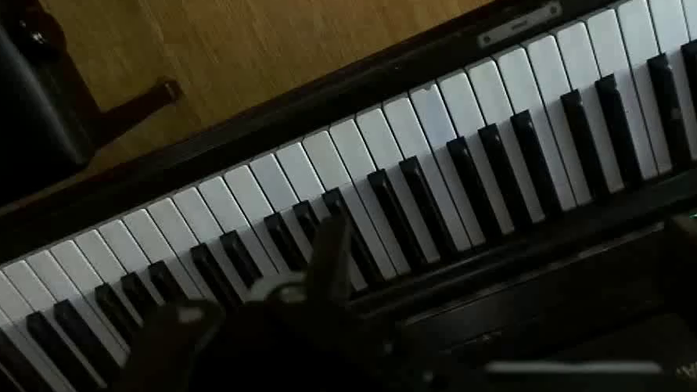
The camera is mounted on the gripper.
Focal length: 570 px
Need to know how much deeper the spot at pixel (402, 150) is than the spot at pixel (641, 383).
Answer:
14.4 inches.
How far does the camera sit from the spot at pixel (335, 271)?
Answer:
5.1 inches.
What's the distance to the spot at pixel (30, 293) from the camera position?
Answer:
20.6 inches.
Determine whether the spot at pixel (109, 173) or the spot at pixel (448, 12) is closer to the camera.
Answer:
The spot at pixel (109, 173).
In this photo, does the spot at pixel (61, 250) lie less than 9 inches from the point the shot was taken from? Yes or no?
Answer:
No.
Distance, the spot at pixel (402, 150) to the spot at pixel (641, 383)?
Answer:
14.7 inches.
